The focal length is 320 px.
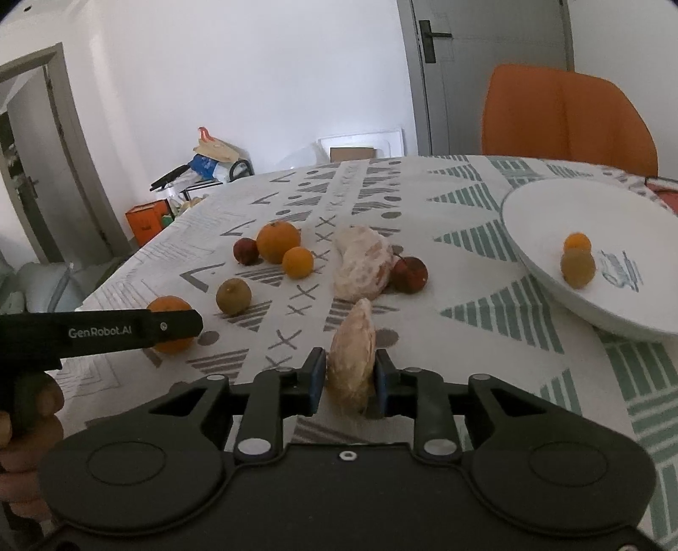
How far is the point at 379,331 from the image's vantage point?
0.638ft

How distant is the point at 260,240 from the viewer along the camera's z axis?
0.886 feet

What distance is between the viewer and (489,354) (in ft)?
0.534

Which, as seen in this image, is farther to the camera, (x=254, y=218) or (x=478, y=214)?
(x=254, y=218)

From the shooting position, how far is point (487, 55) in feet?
3.791

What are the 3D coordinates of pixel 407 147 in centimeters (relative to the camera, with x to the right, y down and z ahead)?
(32.1, -71.8, 158.5)

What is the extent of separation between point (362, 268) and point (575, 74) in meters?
0.792

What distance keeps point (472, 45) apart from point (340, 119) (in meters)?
0.822

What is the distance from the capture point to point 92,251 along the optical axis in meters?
2.221

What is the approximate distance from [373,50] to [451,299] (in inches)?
63.09

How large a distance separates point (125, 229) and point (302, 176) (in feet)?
8.595

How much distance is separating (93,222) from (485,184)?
3.025 meters

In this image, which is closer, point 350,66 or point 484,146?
point 484,146

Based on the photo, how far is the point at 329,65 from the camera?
138.9cm

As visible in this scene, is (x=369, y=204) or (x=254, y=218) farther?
(x=254, y=218)

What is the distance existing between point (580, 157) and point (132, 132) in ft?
8.715

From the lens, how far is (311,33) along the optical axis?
1281mm

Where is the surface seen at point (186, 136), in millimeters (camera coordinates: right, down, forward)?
(-1097, -975, 1780)

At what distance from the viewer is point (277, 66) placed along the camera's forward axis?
1427 mm

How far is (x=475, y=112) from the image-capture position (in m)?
1.359

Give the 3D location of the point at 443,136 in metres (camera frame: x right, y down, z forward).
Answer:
(0.499, -0.753, 1.488)

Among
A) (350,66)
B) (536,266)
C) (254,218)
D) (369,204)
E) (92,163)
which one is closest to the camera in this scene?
(536,266)

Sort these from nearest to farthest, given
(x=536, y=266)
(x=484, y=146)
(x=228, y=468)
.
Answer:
1. (x=228, y=468)
2. (x=536, y=266)
3. (x=484, y=146)
